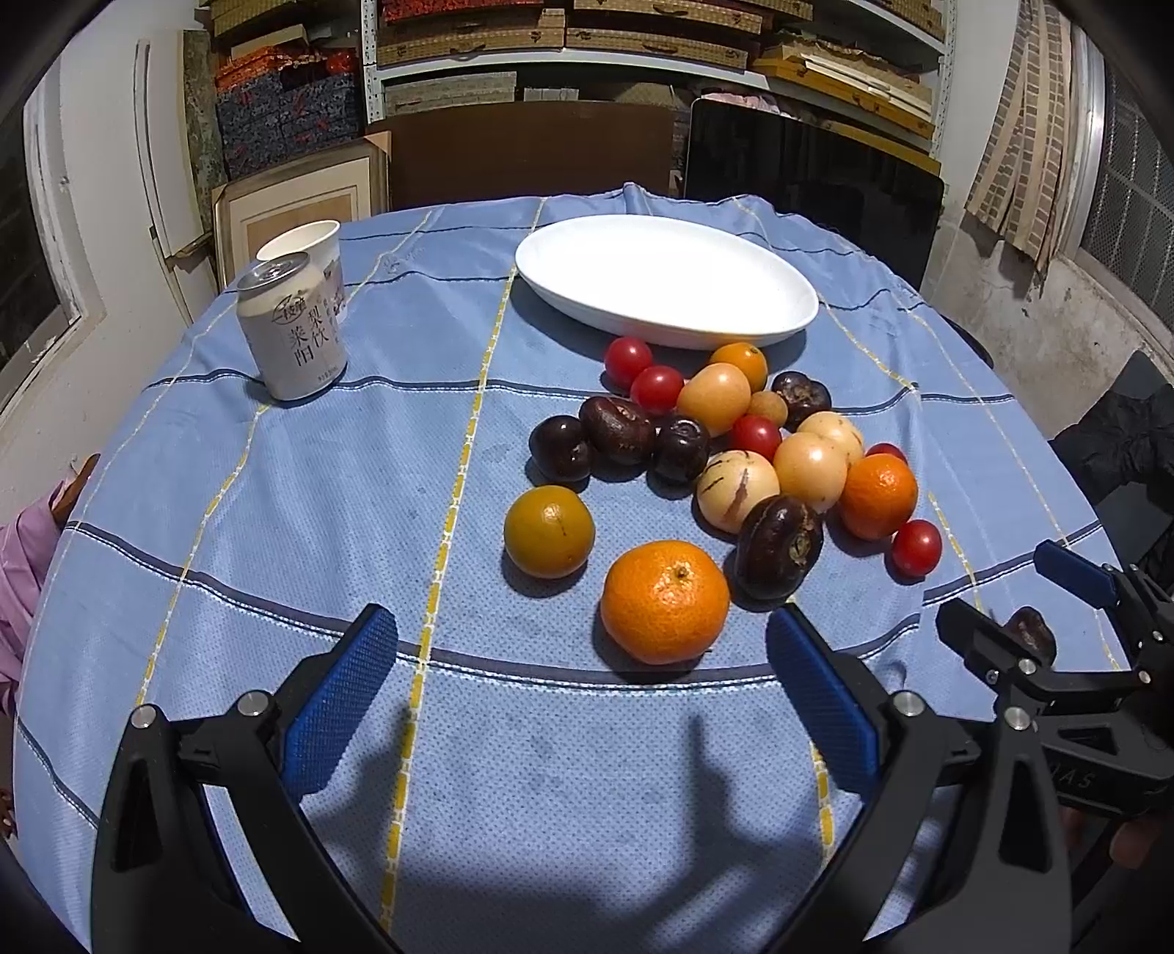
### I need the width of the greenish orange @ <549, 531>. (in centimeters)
3.6cm

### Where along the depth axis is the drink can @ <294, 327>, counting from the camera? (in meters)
0.225m

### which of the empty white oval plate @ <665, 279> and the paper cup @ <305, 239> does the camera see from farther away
the empty white oval plate

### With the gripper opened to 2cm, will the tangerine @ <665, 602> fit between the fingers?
no

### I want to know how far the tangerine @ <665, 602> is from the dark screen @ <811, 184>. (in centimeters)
145.1cm

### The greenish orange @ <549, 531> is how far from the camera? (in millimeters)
169mm

